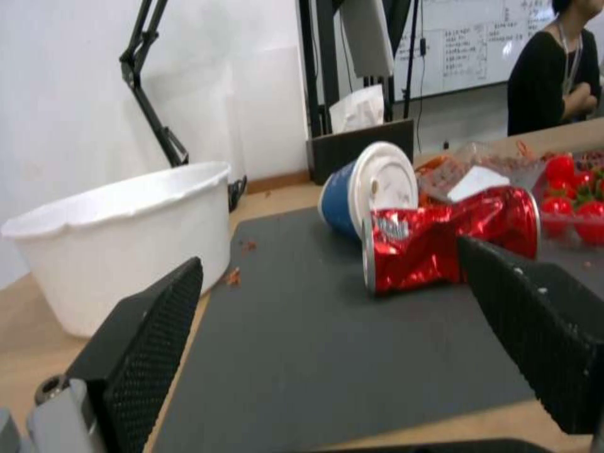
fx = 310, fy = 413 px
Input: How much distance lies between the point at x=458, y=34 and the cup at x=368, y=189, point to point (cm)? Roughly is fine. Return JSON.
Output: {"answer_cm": 269}
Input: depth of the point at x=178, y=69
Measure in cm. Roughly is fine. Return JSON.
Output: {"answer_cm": 72}
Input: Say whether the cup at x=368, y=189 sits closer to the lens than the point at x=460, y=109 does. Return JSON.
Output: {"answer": true}
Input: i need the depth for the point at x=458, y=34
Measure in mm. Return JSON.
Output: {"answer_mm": 2437}
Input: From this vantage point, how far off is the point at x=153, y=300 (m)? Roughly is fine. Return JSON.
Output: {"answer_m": 0.09}
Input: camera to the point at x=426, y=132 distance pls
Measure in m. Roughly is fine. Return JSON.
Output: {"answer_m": 2.81}
